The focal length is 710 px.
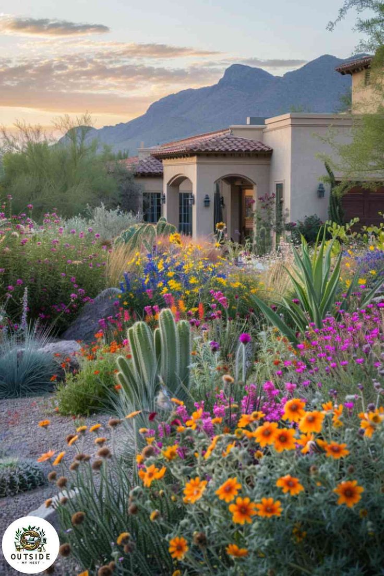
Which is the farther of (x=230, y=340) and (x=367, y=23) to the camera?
(x=367, y=23)

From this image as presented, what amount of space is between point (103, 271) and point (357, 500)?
30.6 feet

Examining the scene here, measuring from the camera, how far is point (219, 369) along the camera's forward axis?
5.12m

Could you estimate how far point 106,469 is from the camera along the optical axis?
334 centimetres

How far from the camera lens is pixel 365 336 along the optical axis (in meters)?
5.57

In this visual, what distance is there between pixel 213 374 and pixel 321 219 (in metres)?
21.1

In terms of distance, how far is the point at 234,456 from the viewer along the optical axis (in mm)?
2699

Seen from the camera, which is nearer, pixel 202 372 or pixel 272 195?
pixel 202 372

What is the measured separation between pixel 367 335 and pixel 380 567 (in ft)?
12.3

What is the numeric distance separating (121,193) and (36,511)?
32372mm

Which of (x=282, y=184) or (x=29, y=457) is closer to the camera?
(x=29, y=457)

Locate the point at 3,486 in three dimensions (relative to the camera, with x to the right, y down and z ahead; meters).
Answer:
(-1.23, 1.30, 4.64)

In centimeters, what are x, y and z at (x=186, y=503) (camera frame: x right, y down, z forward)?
(-2, 83, 274)

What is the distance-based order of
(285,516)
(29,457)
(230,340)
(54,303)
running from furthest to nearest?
(54,303) → (230,340) → (29,457) → (285,516)

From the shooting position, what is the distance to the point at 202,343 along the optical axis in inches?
248

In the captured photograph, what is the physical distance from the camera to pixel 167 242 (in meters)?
15.5

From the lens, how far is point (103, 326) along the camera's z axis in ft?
28.8

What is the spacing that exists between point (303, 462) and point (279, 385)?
102 inches

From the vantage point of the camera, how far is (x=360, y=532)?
234 cm

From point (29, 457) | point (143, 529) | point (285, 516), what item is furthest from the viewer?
point (29, 457)

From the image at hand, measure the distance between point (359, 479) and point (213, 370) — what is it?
2.67m

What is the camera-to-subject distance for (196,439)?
278 centimetres

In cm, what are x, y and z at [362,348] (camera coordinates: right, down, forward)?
(122, 44, 507)
